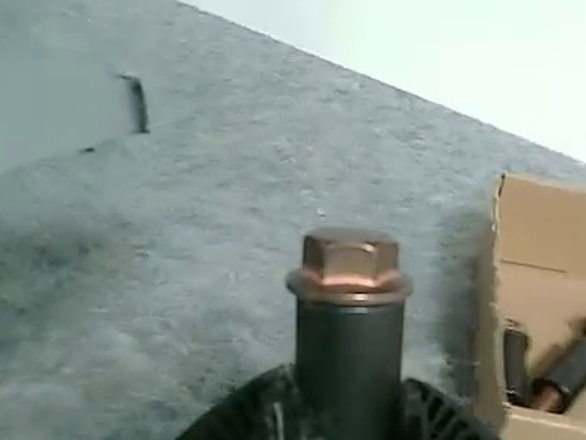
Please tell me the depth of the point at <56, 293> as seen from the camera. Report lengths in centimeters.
Estimated at 30.8 cm.
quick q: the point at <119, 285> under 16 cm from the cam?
no
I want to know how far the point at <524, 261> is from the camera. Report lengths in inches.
Looks like 13.6 in.
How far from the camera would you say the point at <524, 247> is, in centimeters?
Depth: 34.1 cm.
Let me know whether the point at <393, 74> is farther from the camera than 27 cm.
yes
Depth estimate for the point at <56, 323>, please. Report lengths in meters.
The depth is 0.293 m.
